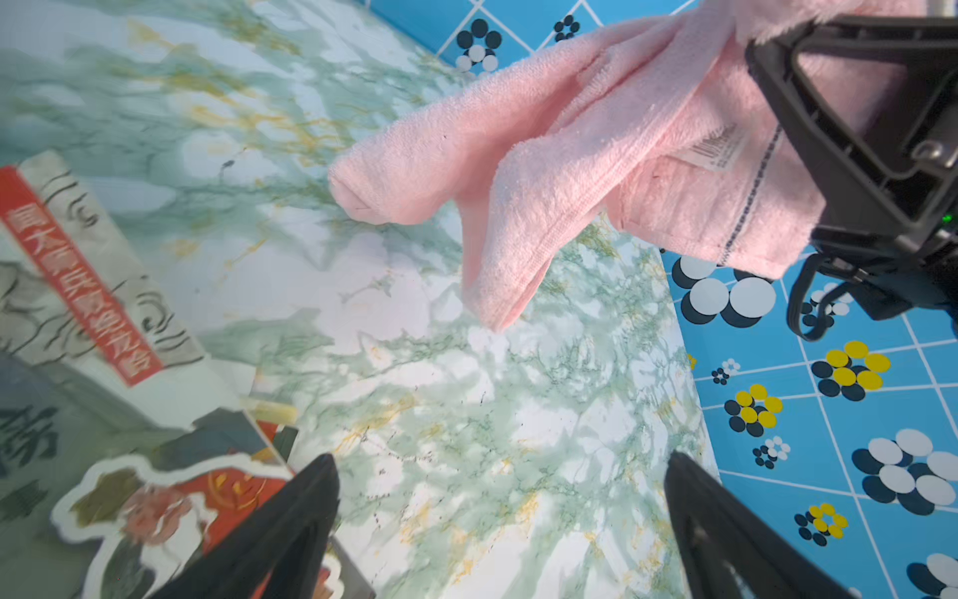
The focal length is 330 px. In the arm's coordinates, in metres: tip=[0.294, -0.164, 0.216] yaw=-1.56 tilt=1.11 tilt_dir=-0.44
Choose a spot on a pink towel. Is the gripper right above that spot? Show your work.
Pink towel: at (570, 155)
Spot straight below the gripper: (302, 468)
Gap right in the picture ≈ 0.034 m
Gap up in the picture ≈ 0.126 m
Picture right, in the arm's axes = (cos(yaw), sin(yaw)) = (cos(-1.56), sin(-1.56)) = (0.011, -1.000)
Picture up, in the arm's axes = (-sin(yaw), cos(yaw)) = (1.000, 0.011)
Move = gap right * picture right + gap up * picture up = 0.034 * (0.011, -1.000) + 0.126 * (1.000, 0.011) = (0.126, -0.033) m
Target = tip + move = (0.294, -0.164) + (0.126, -0.033) = (0.420, -0.197) m
Length of the move = sqrt(0.126^2 + (-0.033)^2) = 0.130 m
Lined up (within 0.02 m)? 0.130 >= 0.02, so no
